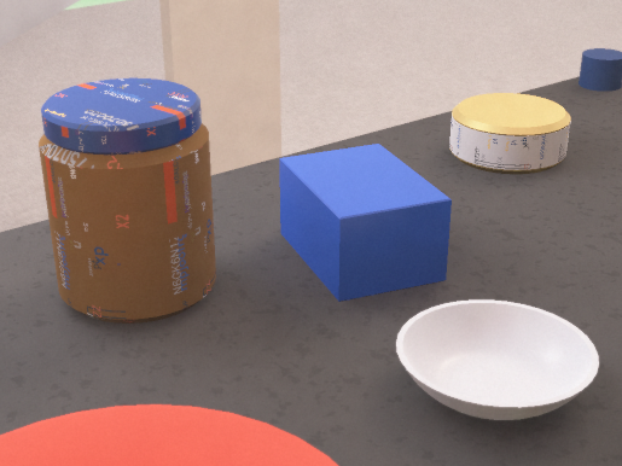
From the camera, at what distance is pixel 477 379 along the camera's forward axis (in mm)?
473

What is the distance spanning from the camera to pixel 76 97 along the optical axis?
20.42 inches

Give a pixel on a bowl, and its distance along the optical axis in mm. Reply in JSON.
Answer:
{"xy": [496, 357], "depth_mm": 490}

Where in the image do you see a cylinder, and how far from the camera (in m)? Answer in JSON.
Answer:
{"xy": [602, 69], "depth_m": 0.875}

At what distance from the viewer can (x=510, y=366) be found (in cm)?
48.3

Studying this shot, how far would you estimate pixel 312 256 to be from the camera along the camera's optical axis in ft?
1.890

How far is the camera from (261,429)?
41.1 cm

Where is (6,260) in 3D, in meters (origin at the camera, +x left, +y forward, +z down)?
(0.183, 0.594, 0.016)

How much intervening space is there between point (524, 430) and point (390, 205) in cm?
15.0

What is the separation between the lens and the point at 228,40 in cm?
216.6

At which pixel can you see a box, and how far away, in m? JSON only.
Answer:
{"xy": [364, 221], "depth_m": 0.532}

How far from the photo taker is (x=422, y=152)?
751mm

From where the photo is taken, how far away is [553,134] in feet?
2.308

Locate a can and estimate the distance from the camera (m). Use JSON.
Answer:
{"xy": [510, 133], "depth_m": 0.696}

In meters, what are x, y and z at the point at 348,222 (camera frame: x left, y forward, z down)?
(-0.020, 0.528, -0.005)

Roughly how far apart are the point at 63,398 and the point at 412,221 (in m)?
0.207
